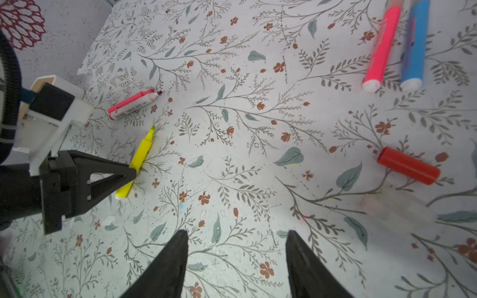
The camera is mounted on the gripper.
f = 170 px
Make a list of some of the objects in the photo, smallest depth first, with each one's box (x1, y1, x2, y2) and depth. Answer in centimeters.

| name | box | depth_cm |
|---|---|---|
| red marker cap | [377, 147, 440, 185] | 14.1 |
| translucent plastic object | [360, 186, 437, 234] | 14.6 |
| blue marker | [400, 0, 430, 91] | 16.4 |
| pink marker | [363, 0, 404, 92] | 17.5 |

